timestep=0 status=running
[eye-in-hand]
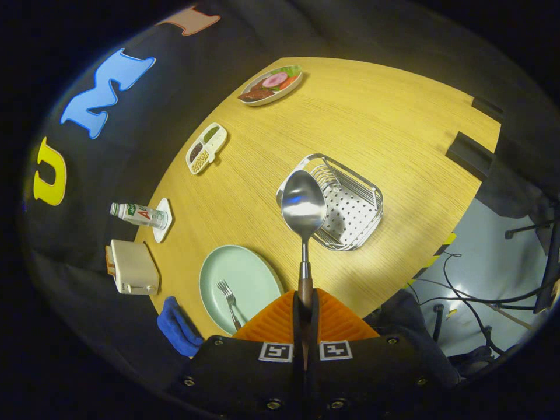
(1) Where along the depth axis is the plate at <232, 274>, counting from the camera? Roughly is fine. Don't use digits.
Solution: Three hundred eighteen millimetres
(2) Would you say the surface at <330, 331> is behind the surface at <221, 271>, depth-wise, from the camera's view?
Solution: No
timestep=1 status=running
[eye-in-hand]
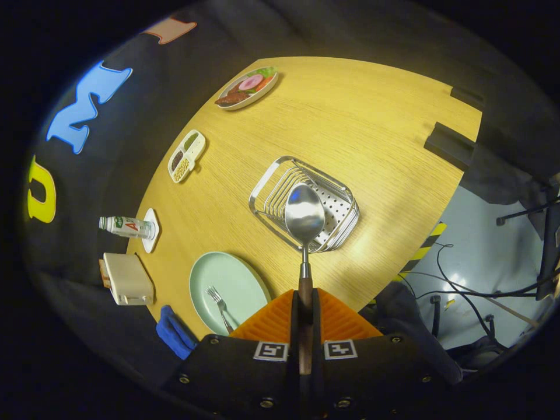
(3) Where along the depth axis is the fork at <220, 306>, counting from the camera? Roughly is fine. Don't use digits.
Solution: Three hundred millimetres
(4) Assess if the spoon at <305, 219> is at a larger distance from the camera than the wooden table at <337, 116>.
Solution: No
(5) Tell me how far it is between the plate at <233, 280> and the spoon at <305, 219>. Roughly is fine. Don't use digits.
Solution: Two hundred seventeen millimetres
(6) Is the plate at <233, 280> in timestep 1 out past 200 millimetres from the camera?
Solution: Yes
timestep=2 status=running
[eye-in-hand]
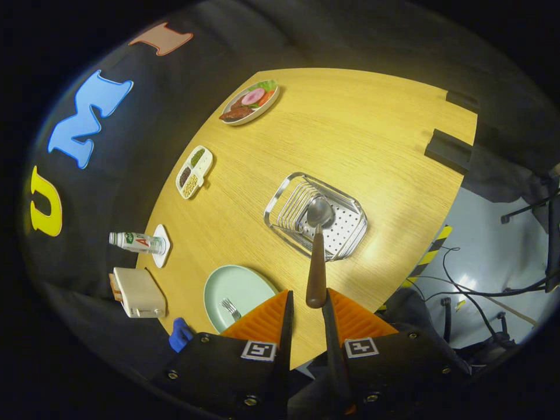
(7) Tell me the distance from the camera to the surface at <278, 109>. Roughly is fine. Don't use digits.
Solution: Four hundred nineteen millimetres
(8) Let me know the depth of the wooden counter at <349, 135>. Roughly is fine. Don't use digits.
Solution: Two hundred eighty-seven millimetres
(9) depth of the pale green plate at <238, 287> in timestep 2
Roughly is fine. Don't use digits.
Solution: Three hundred fifteen millimetres
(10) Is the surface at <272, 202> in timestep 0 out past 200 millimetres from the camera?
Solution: Yes
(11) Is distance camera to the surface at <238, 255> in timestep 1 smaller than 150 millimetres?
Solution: No
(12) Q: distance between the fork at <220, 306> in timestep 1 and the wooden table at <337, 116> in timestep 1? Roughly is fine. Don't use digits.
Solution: Four hundred thirty-six millimetres
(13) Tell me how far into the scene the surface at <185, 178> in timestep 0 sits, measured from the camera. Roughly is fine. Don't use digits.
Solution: Five hundred fifty millimetres
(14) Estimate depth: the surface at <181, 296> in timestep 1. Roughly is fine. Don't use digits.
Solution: Three hundred eighty-six millimetres
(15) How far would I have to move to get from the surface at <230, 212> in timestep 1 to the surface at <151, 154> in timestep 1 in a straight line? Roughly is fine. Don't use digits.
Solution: Five hundred twenty-seven millimetres
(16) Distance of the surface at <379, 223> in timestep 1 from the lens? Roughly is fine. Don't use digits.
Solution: Two hundred nine millimetres
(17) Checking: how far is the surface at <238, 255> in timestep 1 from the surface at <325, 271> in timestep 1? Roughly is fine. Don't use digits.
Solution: One hundred fifty-four millimetres
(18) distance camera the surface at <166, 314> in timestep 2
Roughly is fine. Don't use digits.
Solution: Four hundred seventy-seven millimetres
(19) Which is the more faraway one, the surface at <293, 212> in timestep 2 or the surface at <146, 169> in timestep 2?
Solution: The surface at <146, 169> in timestep 2
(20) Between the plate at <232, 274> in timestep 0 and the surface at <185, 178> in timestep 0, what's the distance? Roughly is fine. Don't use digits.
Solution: Four hundred millimetres
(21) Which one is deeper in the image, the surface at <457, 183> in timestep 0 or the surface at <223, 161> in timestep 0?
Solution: The surface at <223, 161> in timestep 0
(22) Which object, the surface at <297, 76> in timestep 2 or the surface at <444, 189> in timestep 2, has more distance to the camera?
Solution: The surface at <297, 76> in timestep 2
